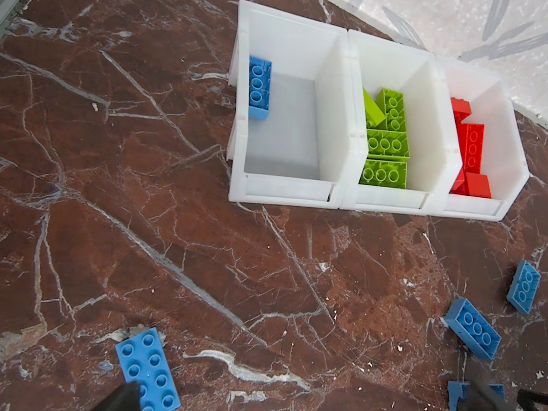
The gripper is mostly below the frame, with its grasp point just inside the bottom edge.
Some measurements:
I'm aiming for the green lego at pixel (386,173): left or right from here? right
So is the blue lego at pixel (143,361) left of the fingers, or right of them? left
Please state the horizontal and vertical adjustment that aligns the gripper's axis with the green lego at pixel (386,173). right by 4.1 inches and down by 1.7 inches
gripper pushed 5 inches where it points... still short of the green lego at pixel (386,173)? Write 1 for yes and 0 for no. 1
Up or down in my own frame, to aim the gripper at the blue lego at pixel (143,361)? down
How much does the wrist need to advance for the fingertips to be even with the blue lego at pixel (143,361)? 5.1 inches
